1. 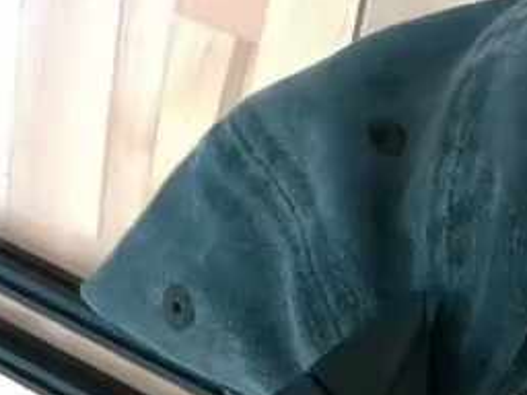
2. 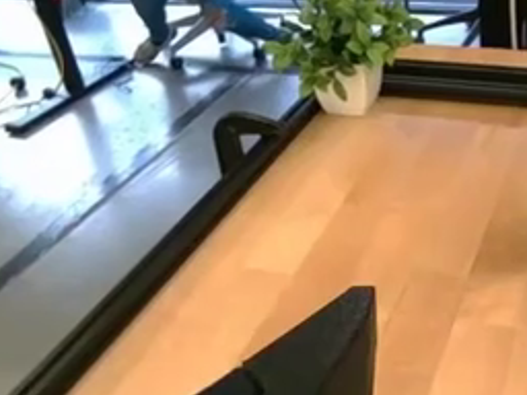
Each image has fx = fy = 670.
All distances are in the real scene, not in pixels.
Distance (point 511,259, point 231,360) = 9.5 inches
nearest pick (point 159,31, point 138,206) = point 138,206
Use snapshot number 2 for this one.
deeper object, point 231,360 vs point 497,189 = point 497,189
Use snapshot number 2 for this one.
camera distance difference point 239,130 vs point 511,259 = 9.4 inches
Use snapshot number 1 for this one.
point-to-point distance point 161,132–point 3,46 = 4.1 inches
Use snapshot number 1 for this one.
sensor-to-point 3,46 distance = 15.4 inches
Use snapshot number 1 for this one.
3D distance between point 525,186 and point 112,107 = 11.6 inches
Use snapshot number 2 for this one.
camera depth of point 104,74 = 132.4 inches
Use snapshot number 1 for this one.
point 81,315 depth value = 15.3 inches
